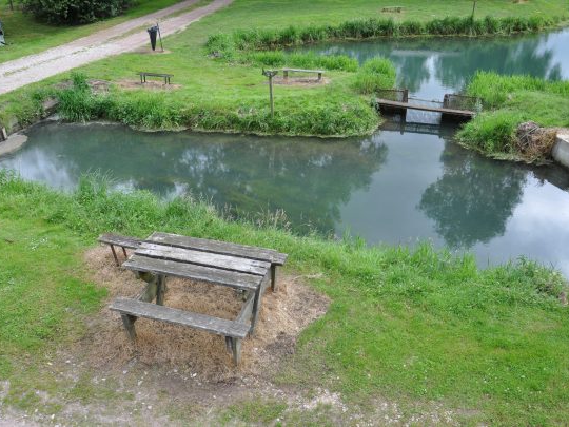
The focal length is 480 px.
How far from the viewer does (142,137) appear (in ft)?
54.1

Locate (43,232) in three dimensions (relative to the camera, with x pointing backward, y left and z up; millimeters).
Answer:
(-9255, 4610, -363)

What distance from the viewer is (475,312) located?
7219mm

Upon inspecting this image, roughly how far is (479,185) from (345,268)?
24.7 feet

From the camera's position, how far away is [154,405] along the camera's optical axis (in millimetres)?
5629

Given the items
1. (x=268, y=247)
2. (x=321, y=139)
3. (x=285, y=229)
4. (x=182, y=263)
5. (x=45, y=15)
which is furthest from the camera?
(x=45, y=15)

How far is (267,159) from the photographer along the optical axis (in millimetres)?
15145

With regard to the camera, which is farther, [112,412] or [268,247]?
[268,247]

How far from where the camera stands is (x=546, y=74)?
933 inches

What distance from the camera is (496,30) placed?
30.7 m

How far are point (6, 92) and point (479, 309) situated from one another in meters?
17.2

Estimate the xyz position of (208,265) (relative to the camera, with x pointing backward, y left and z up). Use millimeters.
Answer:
(-6406, 1018, -689)

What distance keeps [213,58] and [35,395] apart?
1991cm

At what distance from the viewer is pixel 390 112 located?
18.5 m

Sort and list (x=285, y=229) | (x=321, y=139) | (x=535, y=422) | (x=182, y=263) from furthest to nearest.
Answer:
1. (x=321, y=139)
2. (x=285, y=229)
3. (x=182, y=263)
4. (x=535, y=422)

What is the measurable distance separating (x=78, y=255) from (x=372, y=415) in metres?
5.76

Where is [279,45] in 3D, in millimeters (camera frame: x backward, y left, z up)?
(-27478, 270, 9609)

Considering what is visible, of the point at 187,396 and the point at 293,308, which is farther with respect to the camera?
the point at 293,308

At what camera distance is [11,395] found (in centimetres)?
576

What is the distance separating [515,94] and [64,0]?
78.8 feet

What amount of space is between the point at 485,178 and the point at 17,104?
15512 mm

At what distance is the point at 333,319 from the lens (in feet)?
23.0

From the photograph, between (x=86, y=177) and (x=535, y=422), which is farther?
(x=86, y=177)
